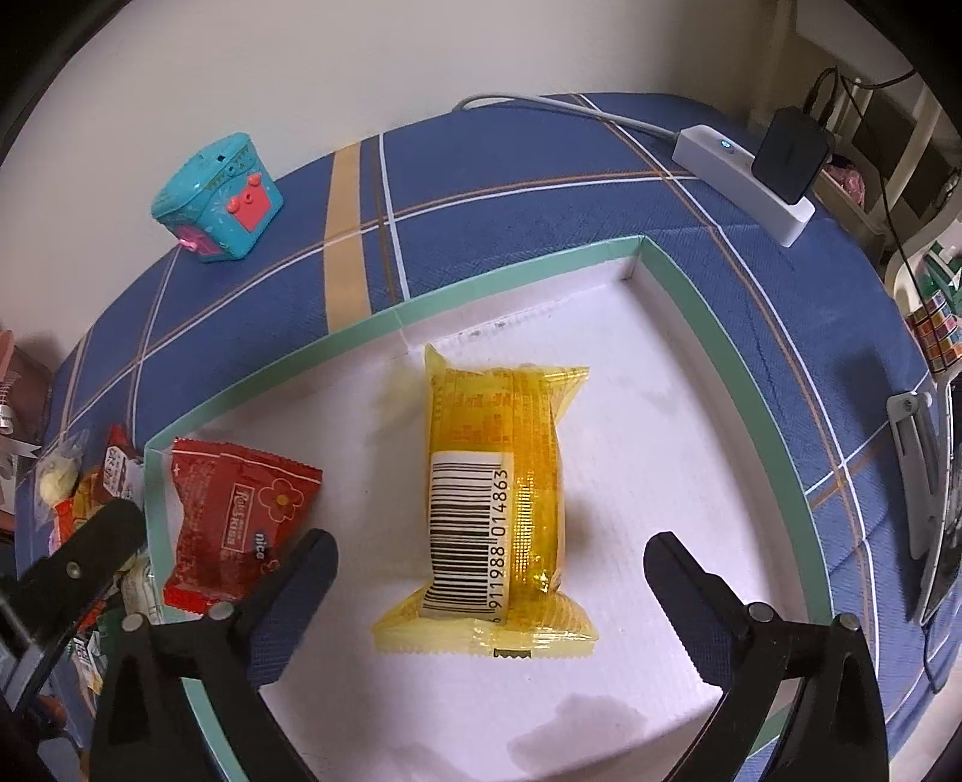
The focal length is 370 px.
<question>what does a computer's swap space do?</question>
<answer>It uses disk storage as overflow when RAM runs low.</answer>
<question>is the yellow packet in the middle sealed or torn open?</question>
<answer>It looks sealed at both ends.</answer>
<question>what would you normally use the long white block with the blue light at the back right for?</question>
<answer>It's a power strip, used to plug several devices into mains power.</answer>
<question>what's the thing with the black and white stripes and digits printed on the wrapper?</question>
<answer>a barcode</answer>
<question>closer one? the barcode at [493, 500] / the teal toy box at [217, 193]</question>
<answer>The barcode, it seems.</answer>
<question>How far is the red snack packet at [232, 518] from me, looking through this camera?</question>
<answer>It's 11.8 cm away.</answer>
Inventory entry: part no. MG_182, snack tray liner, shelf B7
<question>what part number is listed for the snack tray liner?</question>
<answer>The part number listed is MG_182.</answer>
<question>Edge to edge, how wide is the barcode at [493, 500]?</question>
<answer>Close to 2.2 cm.</answer>
